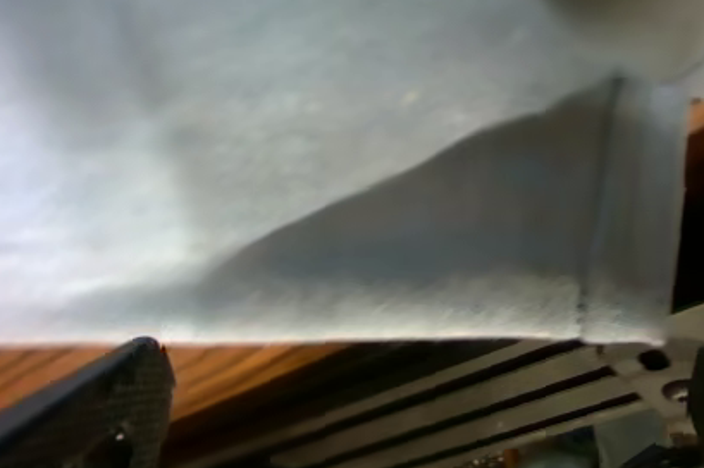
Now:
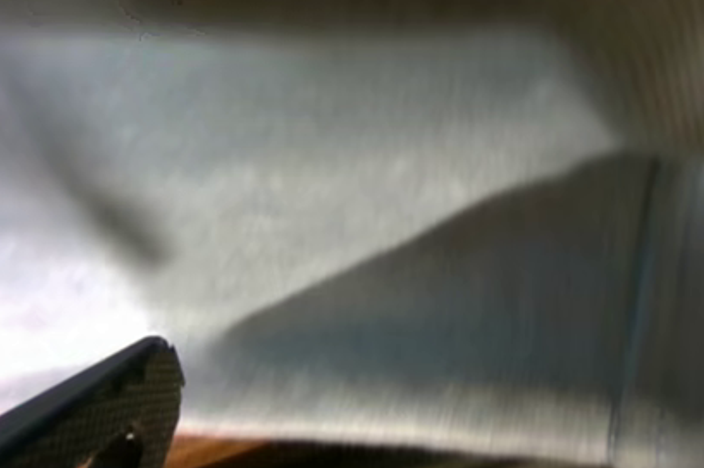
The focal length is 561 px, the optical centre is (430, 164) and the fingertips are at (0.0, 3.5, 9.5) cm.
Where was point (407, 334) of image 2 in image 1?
[410, 244]
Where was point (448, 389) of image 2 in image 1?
[449, 285]
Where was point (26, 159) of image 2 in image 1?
[109, 88]
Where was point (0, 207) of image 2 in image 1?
[83, 131]
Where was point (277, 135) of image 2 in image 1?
[314, 65]
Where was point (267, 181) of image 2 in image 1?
[301, 108]
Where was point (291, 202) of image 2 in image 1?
[319, 127]
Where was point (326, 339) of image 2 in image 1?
[341, 252]
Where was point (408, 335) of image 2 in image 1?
[411, 245]
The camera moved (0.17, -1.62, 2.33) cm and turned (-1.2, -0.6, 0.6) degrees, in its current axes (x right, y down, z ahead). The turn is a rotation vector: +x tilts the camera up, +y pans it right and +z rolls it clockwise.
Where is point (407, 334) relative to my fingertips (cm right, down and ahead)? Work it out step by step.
Same point in image 1: (410, 244)
Lens distortion: small
With the camera's turn undone = (410, 244) rotated by (1.2, 0.6, -0.6) degrees = (417, 232)
Parallax in y = 232 - 334 = -102 px
Pixels from centre = 232 - 164 = 68 px
Depth = (focal length * move down - pixels from centre * move ahead) / parallax = (561 * (-1.62) - 68 * 2.33) / (-102) = (-908.82 - 158.44) / (-102) = -1067.26 / (-102) = 10.5 cm
Right of the camera = (x - centre x) * depth / focal length = (407 - 430) * 10.5 / 561 = -0.4 cm
Down from the camera = (y - centre y) * depth / focal length = (334 - 164) * 10.5 / 561 = 3.2 cm
From the fingertips = (right, down, depth) - fingertips = (-0.4, 3.2, 10.5) - (0.0, 3.5, 9.5) = (-0.4, -0.3, 1.0) cm
Would the fingertips close on that exact spot? maybe
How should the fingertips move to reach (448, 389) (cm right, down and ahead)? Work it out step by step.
Same point in image 1: (449, 285)
Lens distortion: small
With the camera's turn undone = (449, 285) rotated by (1.2, 0.6, -0.6) degrees = (456, 273)
Parallax in y = 273 - 389 = -116 px
Pixels from centre = 273 - 164 = 109 px
Depth = (focal length * move down - pixels from centre * move ahead) / parallax = (561 * (-1.62) - 109 * 2.33) / (-116) = (-908.82 - 253.97) / (-116) = -1162.79 / (-116) = 10.0 cm
Right of the camera = (x - centre x) * depth / focal length = (448 - 430) * 10.0 / 561 = 0.3 cm
Down from the camera = (y - centre y) * depth / focal length = (389 - 164) * 10.0 / 561 = 4.0 cm
From the fingertips = (right, down, depth) - fingertips = (0.3, 4.0, 10.0) - (0.0, 3.5, 9.5) = (0.3, 0.5, 0.5) cm
Would the fingertips close on that exact spot? yes
